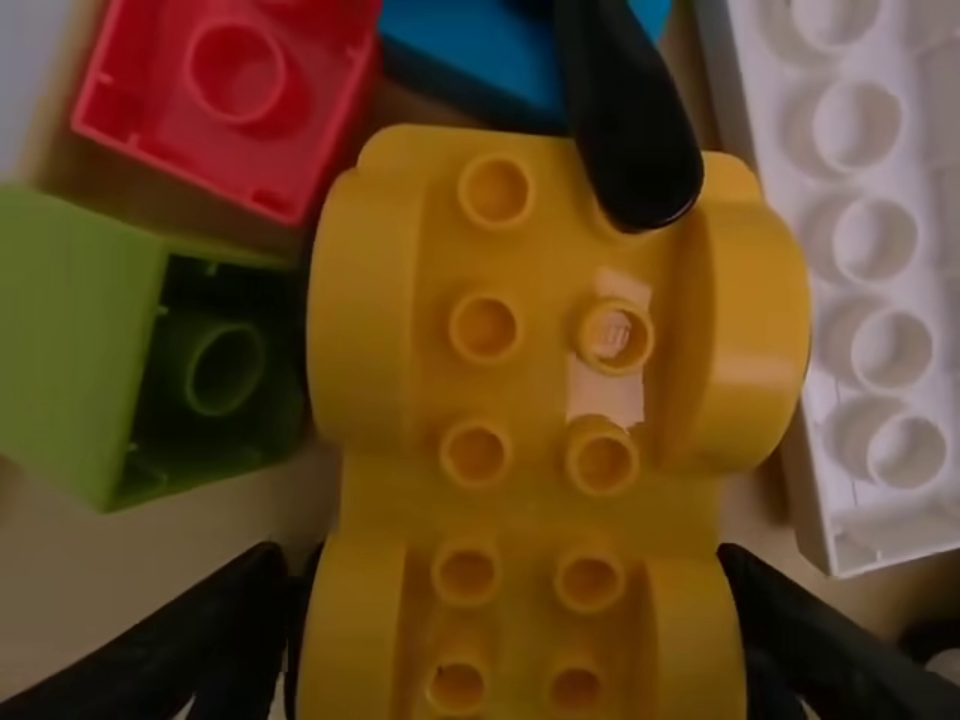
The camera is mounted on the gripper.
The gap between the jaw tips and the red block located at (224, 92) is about 0.083 meters.
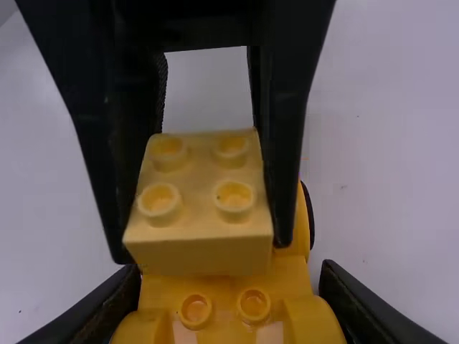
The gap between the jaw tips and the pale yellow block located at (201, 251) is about 0.033 meters.
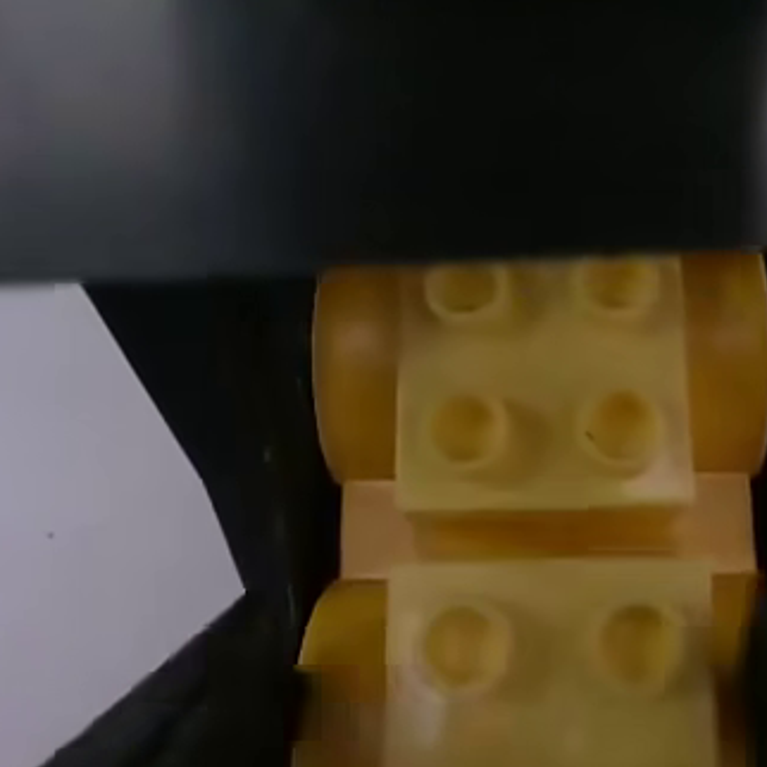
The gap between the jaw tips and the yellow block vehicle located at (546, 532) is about 0.011 meters.
